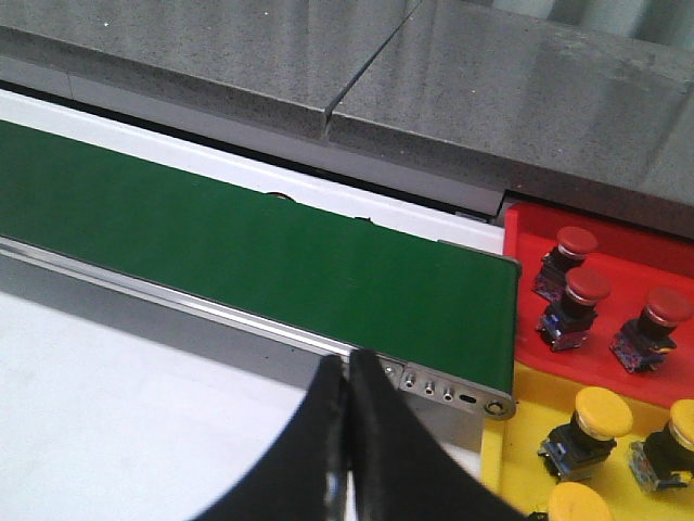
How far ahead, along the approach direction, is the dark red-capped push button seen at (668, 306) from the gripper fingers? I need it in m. 0.310m
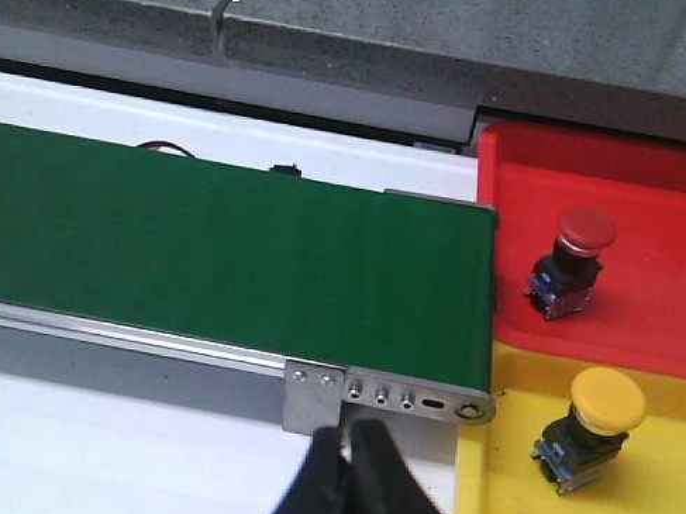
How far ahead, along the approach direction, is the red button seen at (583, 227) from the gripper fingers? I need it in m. 0.335m
